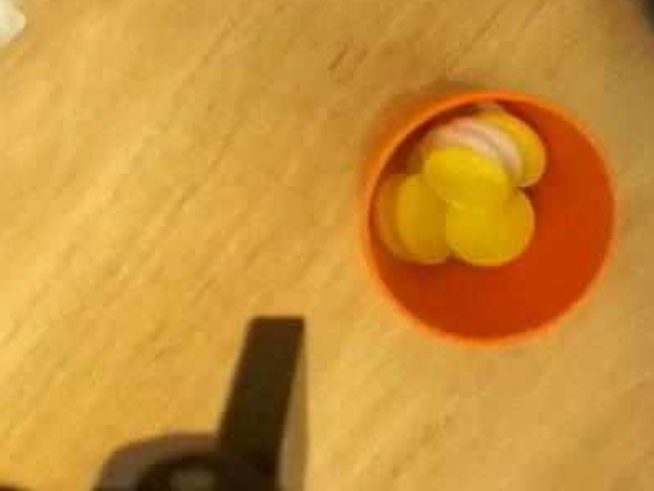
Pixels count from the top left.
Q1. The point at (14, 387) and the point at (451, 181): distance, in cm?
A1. 17.4 centimetres

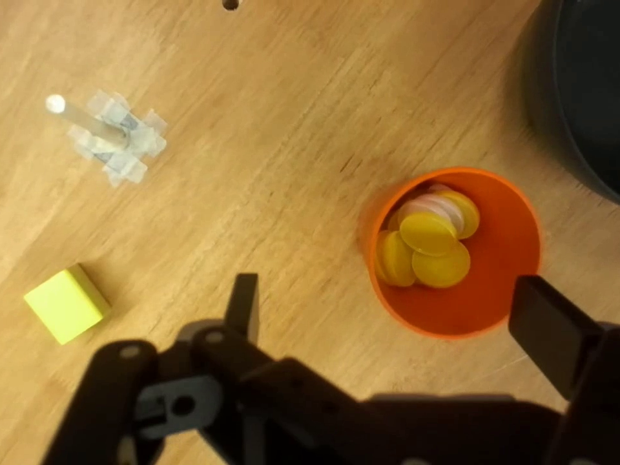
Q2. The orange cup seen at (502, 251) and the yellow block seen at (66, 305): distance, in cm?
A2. 22.9 centimetres

